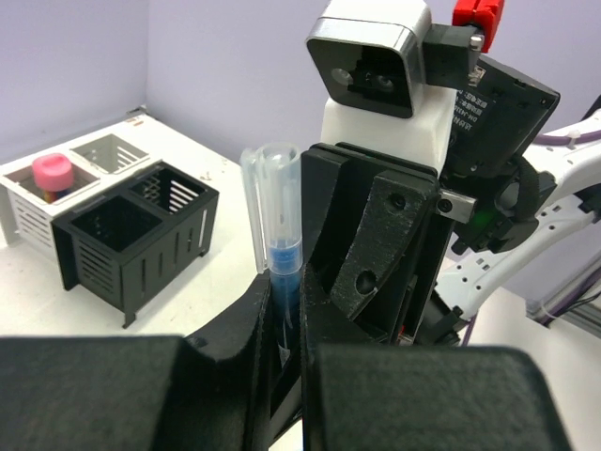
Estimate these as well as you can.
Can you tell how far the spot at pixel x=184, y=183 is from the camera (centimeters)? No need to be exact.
56
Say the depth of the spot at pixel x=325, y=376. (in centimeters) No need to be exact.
4
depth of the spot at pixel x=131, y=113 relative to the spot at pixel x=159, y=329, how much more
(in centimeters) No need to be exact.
40
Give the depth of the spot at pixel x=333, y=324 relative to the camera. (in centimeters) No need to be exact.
9
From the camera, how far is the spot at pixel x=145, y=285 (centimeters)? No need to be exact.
47
